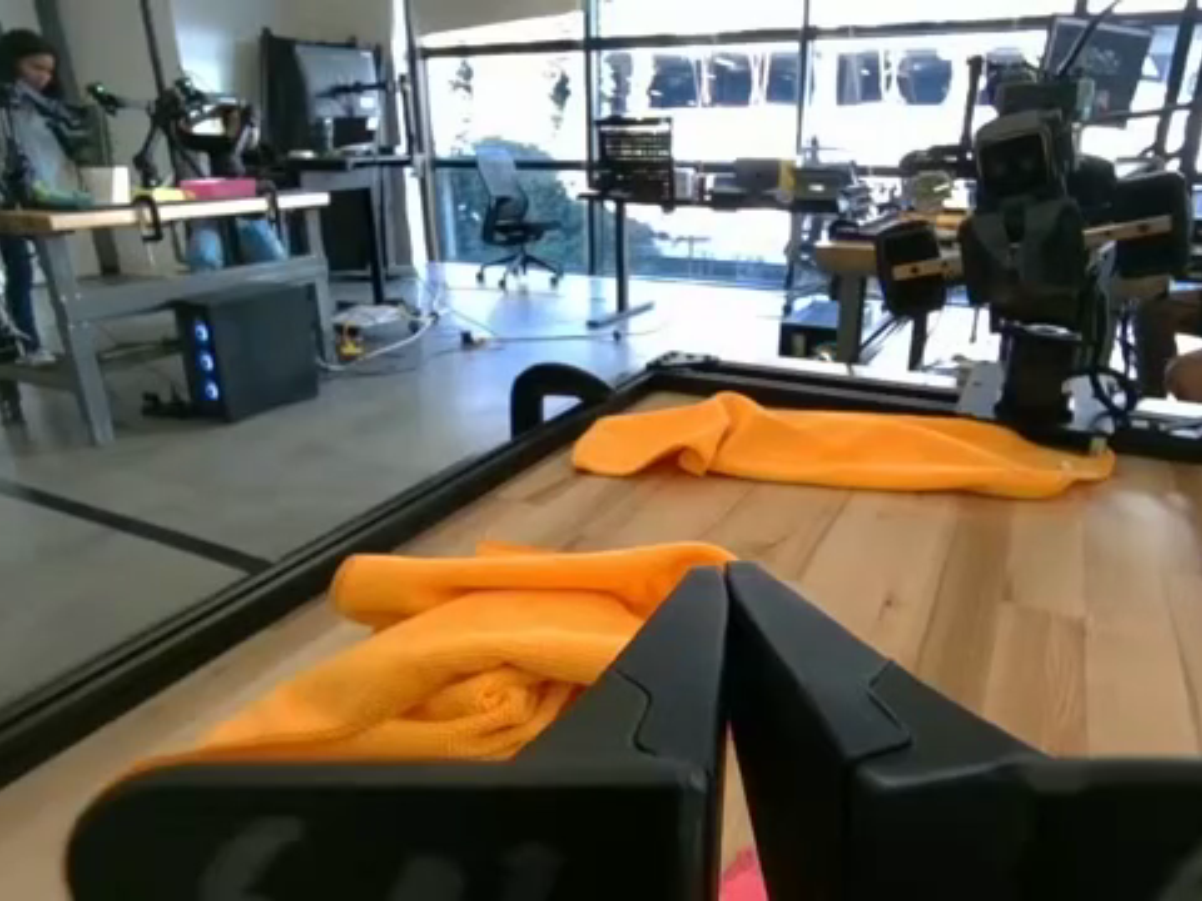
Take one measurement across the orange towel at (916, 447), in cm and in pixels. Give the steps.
Physical span ≈ 42.4 cm
Edges: (593, 430), (1113, 458)
Span in pixels = √((1113 - 593)² + (458 - 430)²) = 521 px
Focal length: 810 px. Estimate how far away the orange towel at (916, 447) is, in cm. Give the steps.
Depth = focal length × physical span / span in pixels = 810 × 42.4 / 521 = 65.9 cm
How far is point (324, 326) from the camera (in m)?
3.61
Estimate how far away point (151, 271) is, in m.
3.30
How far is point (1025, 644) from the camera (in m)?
0.42
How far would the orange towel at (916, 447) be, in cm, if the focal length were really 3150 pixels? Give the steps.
Depth = focal length × physical span / span in pixels = 3150 × 42.4 / 521 = 256.4 cm
